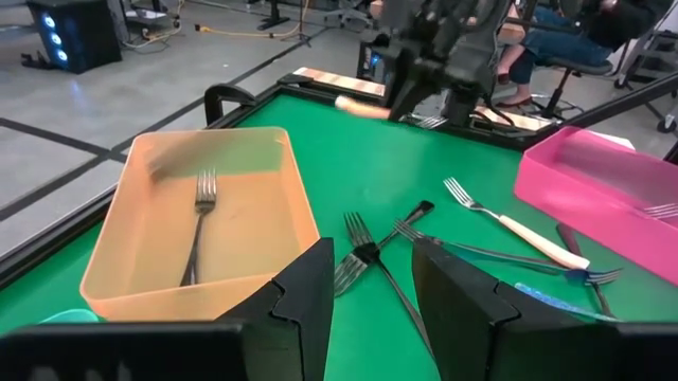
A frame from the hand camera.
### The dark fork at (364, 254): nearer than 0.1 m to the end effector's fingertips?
No.

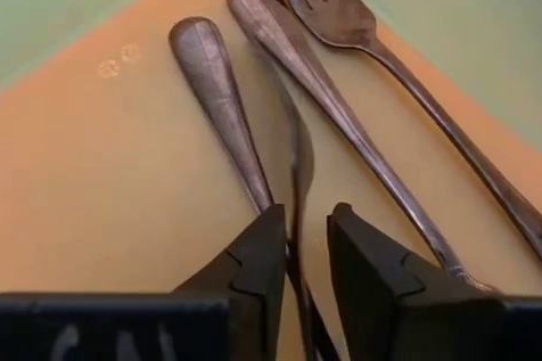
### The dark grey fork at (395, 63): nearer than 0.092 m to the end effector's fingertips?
Yes.

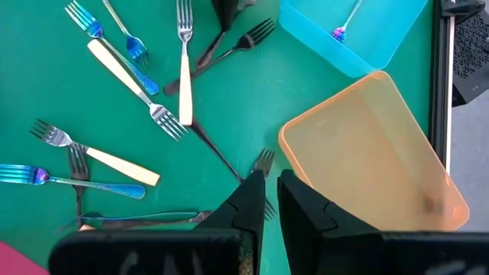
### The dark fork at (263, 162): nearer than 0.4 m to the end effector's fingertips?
Yes.

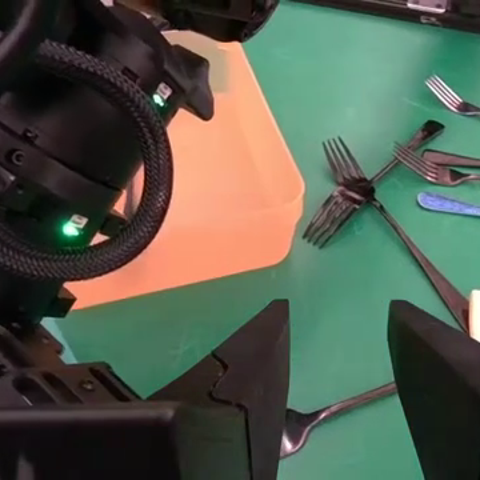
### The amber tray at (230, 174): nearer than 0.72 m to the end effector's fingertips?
Yes.

